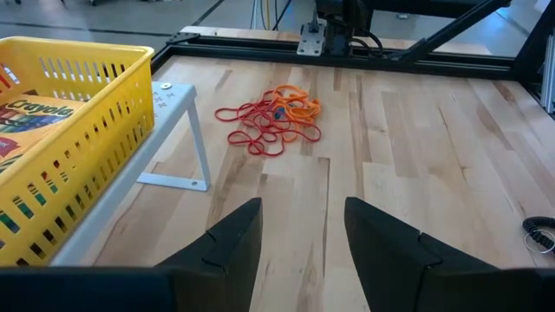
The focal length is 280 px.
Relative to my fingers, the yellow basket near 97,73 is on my left.
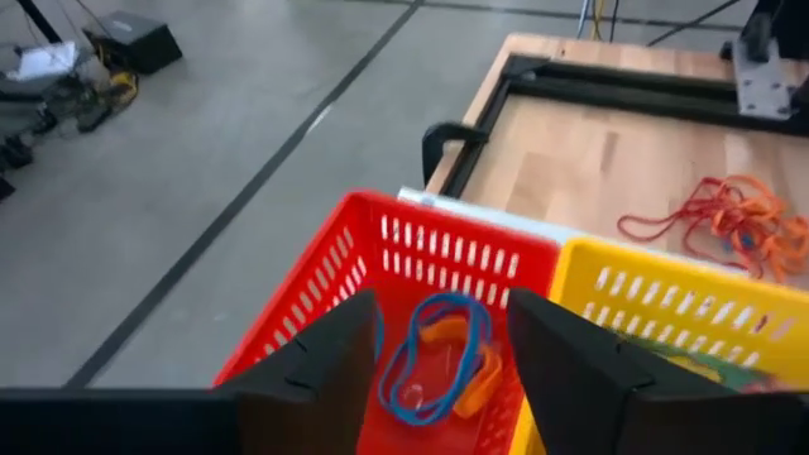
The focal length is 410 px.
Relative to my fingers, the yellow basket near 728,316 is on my right.
